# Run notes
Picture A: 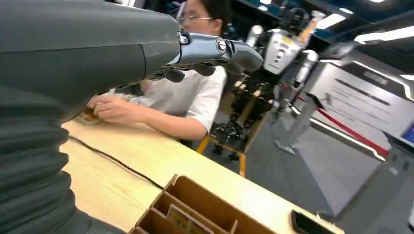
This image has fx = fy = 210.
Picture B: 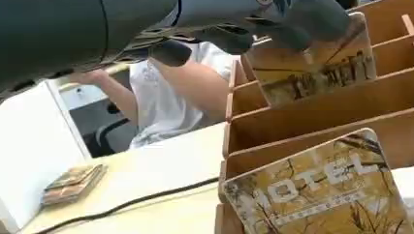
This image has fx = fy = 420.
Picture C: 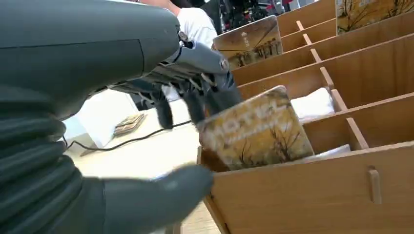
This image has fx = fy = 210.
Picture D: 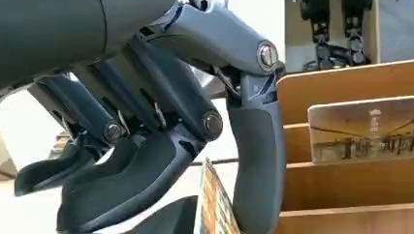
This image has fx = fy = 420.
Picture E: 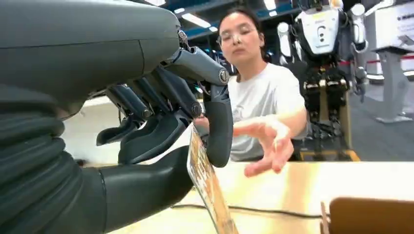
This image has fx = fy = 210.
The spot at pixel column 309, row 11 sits 197 cm from the camera.
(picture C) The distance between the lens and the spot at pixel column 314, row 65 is 15 cm.
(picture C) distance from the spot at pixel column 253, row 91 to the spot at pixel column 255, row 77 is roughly 2 cm
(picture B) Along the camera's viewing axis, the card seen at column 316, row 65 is 18 cm out.
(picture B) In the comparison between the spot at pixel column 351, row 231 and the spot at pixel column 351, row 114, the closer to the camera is the spot at pixel column 351, row 231.
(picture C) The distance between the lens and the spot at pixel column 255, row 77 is 18 cm.
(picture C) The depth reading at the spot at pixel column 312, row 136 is 13 cm.
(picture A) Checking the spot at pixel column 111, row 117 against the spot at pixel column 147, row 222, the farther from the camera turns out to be the spot at pixel column 111, row 117.
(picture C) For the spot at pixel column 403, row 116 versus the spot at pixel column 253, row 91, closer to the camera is the spot at pixel column 403, row 116.
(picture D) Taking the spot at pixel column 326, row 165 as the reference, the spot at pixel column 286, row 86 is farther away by 3 cm.
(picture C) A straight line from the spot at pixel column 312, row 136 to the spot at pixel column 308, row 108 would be 2 cm long.
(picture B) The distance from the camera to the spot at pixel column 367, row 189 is 12 cm.
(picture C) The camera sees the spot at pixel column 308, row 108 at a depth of 14 cm.
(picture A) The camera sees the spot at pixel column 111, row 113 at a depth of 51 cm.
